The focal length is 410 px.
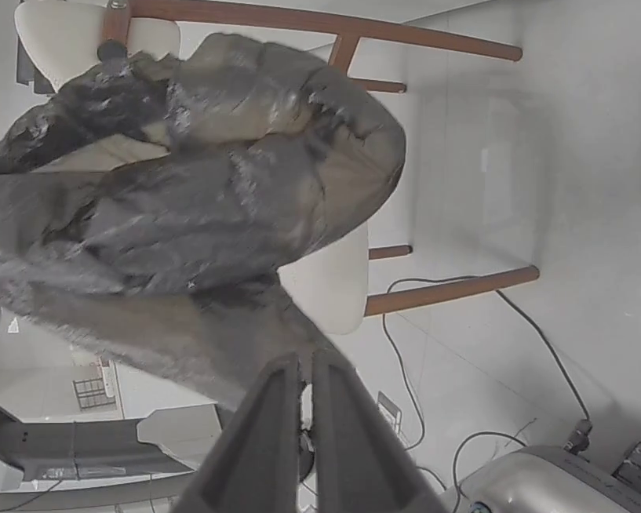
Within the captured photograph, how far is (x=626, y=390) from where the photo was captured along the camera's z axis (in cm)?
58.8

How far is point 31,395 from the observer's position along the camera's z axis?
1.821 meters

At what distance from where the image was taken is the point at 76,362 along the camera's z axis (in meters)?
2.043

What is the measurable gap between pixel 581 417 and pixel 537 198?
0.408 m

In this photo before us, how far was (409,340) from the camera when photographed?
3.606ft

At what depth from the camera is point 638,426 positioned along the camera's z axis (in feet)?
1.878

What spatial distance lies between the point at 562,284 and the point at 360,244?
42.9cm

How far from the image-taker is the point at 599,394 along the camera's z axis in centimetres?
63.3

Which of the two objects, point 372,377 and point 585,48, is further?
point 372,377

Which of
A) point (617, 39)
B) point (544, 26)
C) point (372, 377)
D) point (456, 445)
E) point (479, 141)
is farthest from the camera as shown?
point (372, 377)

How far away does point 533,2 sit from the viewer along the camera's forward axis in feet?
1.942

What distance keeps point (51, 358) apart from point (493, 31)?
2.453 meters

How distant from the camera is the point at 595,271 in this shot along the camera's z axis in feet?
2.022

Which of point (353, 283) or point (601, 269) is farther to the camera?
point (601, 269)

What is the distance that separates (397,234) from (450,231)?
0.193 m

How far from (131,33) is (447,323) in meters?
0.874

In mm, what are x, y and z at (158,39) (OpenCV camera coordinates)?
(-169, -216, 358)

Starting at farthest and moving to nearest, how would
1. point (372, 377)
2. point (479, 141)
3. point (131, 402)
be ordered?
point (131, 402), point (372, 377), point (479, 141)

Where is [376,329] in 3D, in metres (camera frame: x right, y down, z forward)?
(0.167, 0.217, 1.236)

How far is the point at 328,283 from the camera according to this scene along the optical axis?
518 millimetres

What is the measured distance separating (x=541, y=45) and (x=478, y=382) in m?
0.707

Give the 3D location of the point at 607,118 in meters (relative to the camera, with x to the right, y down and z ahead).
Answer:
(0.458, -0.189, 0.539)

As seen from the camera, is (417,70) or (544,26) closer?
(544,26)
